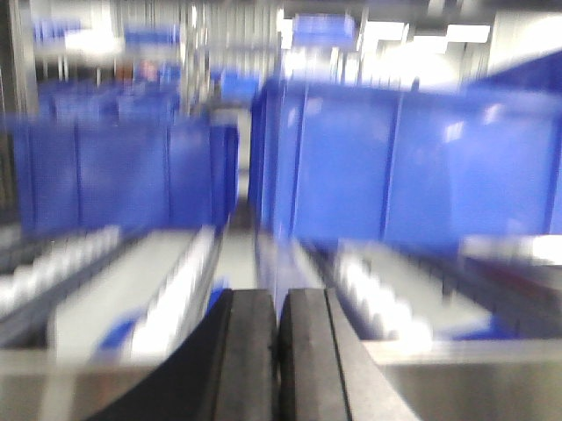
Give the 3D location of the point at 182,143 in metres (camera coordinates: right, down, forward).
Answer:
(-0.132, -0.072, 0.648)

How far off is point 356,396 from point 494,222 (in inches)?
19.47

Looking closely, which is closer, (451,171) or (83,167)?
(451,171)

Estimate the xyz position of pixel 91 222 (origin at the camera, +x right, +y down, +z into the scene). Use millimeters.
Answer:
(-267, 46, 651)

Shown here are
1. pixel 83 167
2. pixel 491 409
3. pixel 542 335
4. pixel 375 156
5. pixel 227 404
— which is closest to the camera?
pixel 227 404

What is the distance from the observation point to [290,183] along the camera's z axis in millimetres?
455

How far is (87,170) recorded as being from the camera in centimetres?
64.1

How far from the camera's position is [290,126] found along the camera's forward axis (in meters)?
0.44

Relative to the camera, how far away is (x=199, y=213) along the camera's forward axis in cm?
67.6

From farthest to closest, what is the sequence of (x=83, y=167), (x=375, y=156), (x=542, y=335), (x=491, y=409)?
(x=83, y=167) → (x=375, y=156) → (x=542, y=335) → (x=491, y=409)

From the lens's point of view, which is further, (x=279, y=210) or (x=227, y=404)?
(x=279, y=210)

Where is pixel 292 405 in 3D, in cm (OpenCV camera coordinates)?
(0.3, 3.3, 6.7)

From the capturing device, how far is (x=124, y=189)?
0.65 meters

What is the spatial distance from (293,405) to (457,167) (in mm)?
461

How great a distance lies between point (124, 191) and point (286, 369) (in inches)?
24.28

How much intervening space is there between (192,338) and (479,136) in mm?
466

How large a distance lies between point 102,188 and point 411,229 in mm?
440

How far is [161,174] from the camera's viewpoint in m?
0.66

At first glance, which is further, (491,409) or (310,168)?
(310,168)

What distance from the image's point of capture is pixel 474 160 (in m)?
0.48

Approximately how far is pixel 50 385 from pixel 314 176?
30.9 cm

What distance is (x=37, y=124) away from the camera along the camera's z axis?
62.7 centimetres

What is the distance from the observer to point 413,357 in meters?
0.22
